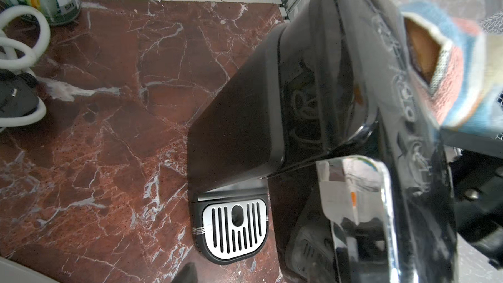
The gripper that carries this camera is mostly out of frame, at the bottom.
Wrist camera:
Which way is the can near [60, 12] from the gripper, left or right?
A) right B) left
B
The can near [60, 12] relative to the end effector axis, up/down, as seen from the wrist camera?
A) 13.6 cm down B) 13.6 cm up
B
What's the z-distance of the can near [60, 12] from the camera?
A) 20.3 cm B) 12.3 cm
A
